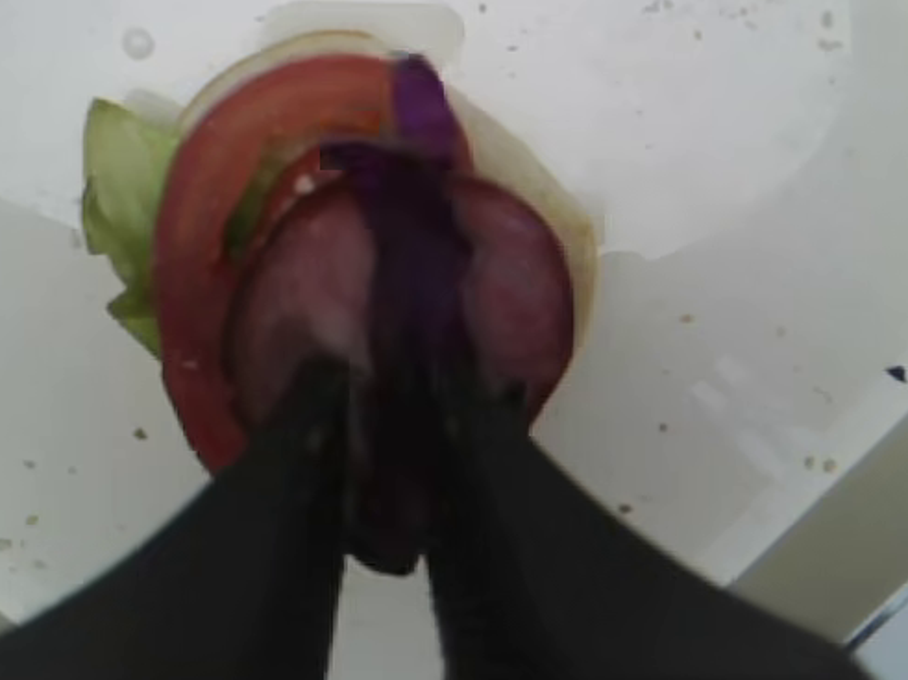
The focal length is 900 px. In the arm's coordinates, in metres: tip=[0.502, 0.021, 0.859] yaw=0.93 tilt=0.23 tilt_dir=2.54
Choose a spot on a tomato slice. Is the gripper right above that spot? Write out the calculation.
Tomato slice: pixel (204, 239)
Where the gripper would land: (386, 303)
Error right in the image ≈ -0.031 m
Error up in the image ≈ 0.019 m
Image right, in the arm's axes = (cos(yaw), sin(yaw)) = (cos(0.93), sin(0.93)) = (0.598, 0.802)
Image up, in the arm's axes = (-sin(yaw), cos(yaw)) = (-0.802, 0.598)
Move = error right × image right + error up × image up = -0.031 × (0.598, 0.802) + 0.019 × (-0.802, 0.598) = (-0.034, -0.014) m
Target = tip + move = (0.502, 0.021) + (-0.034, -0.014) = (0.468, 0.007) m
Length of the move = √((-0.034)² + (-0.014)²) = 0.037 m
Lined up (within 0.02 m)? 0.037 ≥ 0.02, so no
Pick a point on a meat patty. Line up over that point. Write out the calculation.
Meat patty: pixel (518, 296)
Where the gripper would land: (386, 303)
Error right in the image ≈ 0.022 m
Error up in the image ≈ 0.010 m
Image right, in the arm's axes = (cos(yaw), sin(yaw)) = (cos(0.93), sin(0.93)) = (0.598, 0.802)
Image up, in the arm's axes = (-sin(yaw), cos(yaw)) = (-0.802, 0.598)
Move = error right × image right + error up × image up = 0.022 × (0.598, 0.802) + 0.010 × (-0.802, 0.598) = (0.005, 0.024) m
Target = tip + move = (0.502, 0.021) + (0.005, 0.024) = (0.507, 0.045) m
Length of the move = √(0.005² + 0.024²) = 0.025 m
Lined up before the move (within 0.02 m)? 0.025 ≥ 0.02, so no
